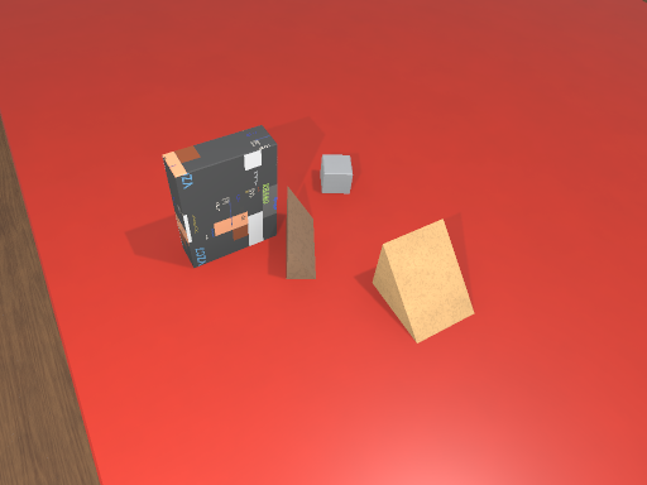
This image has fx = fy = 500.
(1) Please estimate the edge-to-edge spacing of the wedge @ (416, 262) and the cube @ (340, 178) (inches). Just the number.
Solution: 4.5
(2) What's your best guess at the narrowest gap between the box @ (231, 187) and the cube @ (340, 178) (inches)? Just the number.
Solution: 2.9
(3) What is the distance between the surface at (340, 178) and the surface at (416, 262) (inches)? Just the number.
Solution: 5.6
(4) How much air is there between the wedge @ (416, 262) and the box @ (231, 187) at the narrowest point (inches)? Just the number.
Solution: 4.4
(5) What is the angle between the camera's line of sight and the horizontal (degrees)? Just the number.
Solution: 51
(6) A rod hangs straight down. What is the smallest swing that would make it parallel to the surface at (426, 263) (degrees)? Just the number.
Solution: 51
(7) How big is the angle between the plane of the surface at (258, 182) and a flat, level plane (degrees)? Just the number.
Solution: 90
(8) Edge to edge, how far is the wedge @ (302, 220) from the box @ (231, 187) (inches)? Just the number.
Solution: 0.4
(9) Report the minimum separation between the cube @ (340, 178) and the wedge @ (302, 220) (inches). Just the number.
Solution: 1.6
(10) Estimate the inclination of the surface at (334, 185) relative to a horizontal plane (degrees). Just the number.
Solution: 90
